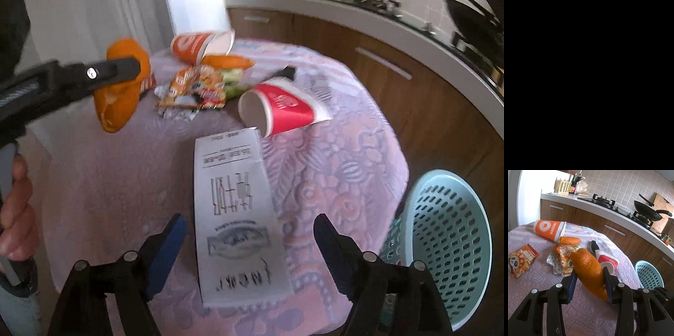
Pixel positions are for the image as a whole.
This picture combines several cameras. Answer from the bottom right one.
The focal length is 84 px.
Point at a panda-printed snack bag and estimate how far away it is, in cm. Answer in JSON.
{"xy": [521, 259], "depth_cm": 16.7}
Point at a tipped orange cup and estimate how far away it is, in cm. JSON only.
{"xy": [549, 229], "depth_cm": 26.0}
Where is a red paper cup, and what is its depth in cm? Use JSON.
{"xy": [607, 261], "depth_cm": 24.6}
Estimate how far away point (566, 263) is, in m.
0.207
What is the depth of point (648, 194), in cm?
66.9
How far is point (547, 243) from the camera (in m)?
0.267
